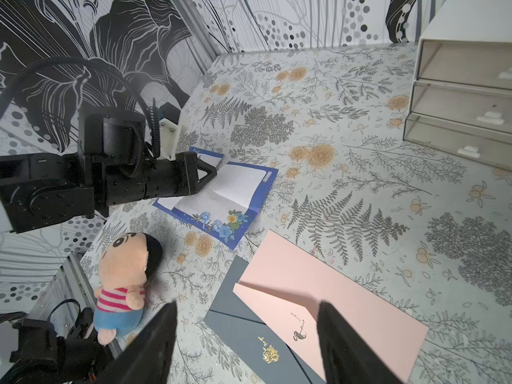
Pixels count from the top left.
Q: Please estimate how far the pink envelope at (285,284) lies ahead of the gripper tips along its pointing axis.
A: 163 millimetres
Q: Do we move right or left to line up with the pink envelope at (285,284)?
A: right
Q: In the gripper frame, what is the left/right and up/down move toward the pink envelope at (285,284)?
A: right 54 millimetres and down 166 millimetres
